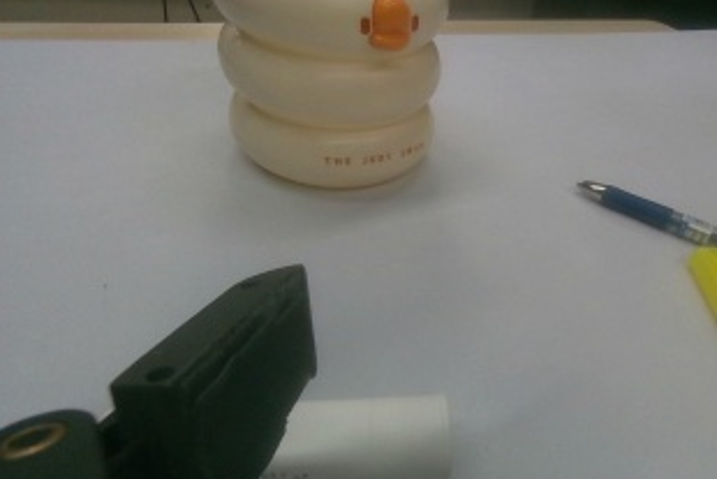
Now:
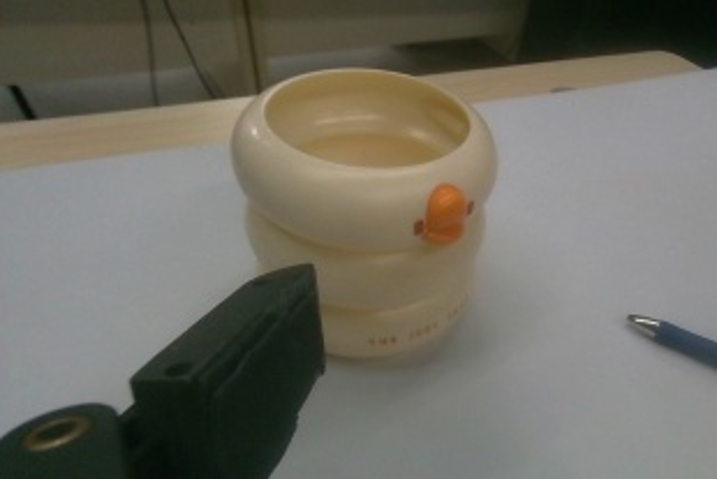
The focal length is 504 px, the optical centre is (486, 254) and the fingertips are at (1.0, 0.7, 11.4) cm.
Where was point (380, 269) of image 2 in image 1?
[333, 77]
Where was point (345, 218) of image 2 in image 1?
[299, 13]
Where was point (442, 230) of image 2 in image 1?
[387, 33]
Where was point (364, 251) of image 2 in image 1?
[317, 55]
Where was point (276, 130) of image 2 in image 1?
out of view
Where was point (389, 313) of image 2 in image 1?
[344, 135]
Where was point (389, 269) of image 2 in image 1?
[341, 78]
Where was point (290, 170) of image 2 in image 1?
out of view
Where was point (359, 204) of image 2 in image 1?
out of view
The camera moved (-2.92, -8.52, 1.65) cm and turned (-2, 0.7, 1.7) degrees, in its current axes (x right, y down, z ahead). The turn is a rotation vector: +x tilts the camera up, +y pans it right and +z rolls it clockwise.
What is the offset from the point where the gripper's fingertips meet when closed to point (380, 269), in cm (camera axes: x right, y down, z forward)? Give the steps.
In image 1: (333, 77)
Lens distortion: small
Corrected for the turn = (333, 77) rotated by (2, -0.7, -1.7) degrees = (319, 61)
Shift in y = 61 - 269 = -208 px
Pixels from centre = 61 - 254 = -193 px
Depth = (focal length · move down - pixels from centre · move ahead) / shift = (504 · (-8.52) - (-193) · 1.65) / (-208) = (-4294.08 - (-318.45)) / (-208) = -3975.63 / (-208) = 19.1 cm
Right of the camera = (x - centre x) · depth / focal length = (380 - 486) · 19.1 / 504 = -4.0 cm
Down from the camera = (y - centre y) · depth / focal length = (269 - 254) · 19.1 / 504 = 0.6 cm
From the fingertips = (right, down, depth) - fingertips = (-4.0, 0.6, 19.1) - (1.0, 0.7, 11.4) = (-5.0, -0.1, 7.7) cm
If I closed now, would that point be between the fingertips? no
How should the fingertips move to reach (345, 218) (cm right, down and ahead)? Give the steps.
In image 1: (299, 13)
Lens distortion: small
Corrected for the turn = (299, 13) rotated by (2, -0.7, -1.7) degrees = (281, -4)
Shift in y = -4 - 218 = -222 px
Pixels from centre = -4 - 254 = -258 px
Depth = (focal length · move down - pixels from centre · move ahead) / shift = (504 · (-8.52) - (-258) · 1.65) / (-222) = (-4294.08 - (-425.7)) / (-222) = -3868.38 / (-222) = 17.4 cm
Right of the camera = (x - centre x) · depth / focal length = (345 - 486) · 17.4 / 504 = -4.9 cm
Down from the camera = (y - centre y) · depth / focal length = (218 - 254) · 17.4 / 504 = -1.2 cm
From the fingertips = (right, down, depth) - fingertips = (-4.9, -1.2, 17.4) - (1.0, 0.7, 11.4) = (-5.9, -1.9, 6.0) cm
If I closed now, would that point be between the fingertips? no
